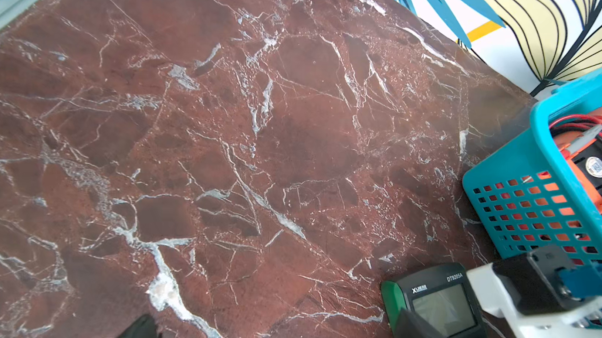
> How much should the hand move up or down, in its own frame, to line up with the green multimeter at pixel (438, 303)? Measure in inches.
3.8 inches down
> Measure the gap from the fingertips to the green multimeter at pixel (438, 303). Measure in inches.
7.4 inches
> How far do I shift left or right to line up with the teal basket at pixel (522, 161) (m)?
0.226 metres to the right
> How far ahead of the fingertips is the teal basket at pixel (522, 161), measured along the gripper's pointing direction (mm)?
150 millimetres
